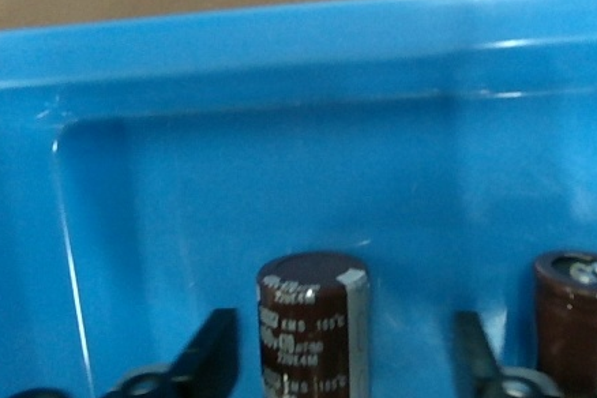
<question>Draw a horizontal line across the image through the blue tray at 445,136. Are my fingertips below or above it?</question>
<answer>below</answer>
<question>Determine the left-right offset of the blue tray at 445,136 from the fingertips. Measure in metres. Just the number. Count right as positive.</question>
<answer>0.029</answer>
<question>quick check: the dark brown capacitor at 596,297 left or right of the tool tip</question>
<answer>right</answer>
